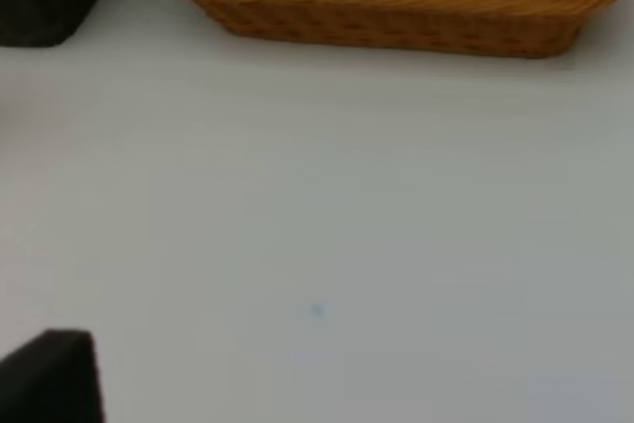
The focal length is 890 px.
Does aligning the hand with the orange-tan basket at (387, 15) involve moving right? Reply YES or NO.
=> NO
